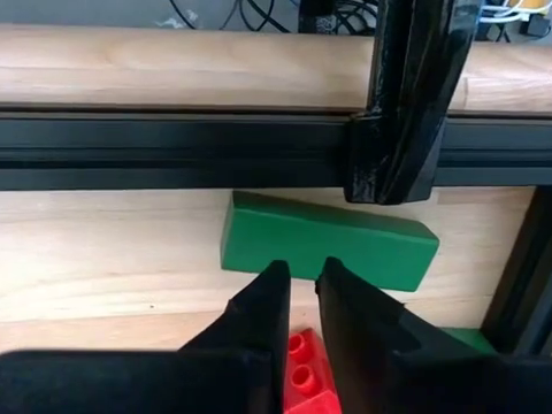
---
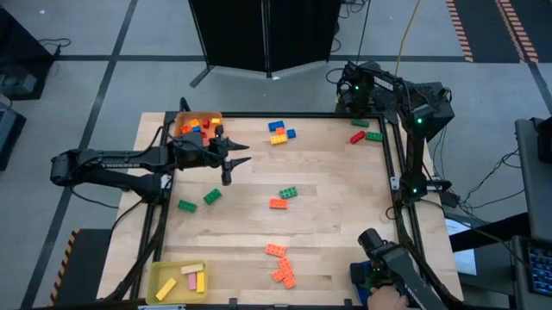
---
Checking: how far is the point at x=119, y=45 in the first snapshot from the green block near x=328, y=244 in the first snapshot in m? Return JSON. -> {"answer_m": 0.089}
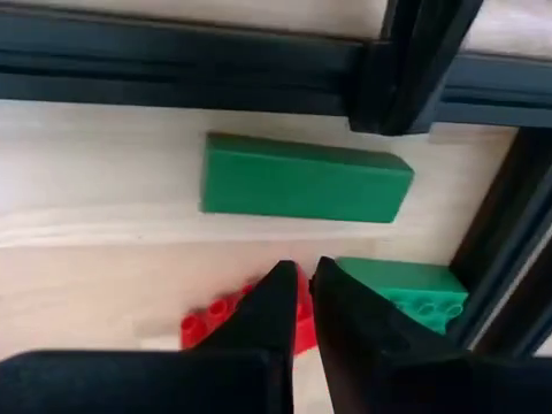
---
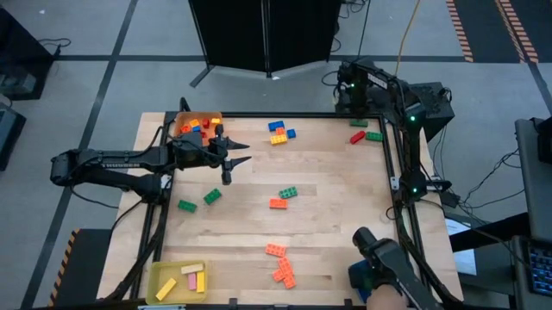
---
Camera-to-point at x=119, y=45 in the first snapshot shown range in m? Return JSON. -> {"answer_m": 0.107}
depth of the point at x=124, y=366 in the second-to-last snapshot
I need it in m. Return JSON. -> {"answer_m": 0.034}
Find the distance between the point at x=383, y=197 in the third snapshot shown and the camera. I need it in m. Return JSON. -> {"answer_m": 0.137}
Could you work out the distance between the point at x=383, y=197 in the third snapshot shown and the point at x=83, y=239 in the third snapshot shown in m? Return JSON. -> {"answer_m": 0.113}
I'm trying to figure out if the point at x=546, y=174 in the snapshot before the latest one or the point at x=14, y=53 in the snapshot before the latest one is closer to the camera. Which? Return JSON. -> {"answer": "point at x=14, y=53 in the snapshot before the latest one"}
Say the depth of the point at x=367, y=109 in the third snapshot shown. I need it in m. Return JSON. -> {"answer_m": 0.103}
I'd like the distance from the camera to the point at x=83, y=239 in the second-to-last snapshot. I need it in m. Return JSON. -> {"answer_m": 0.138}
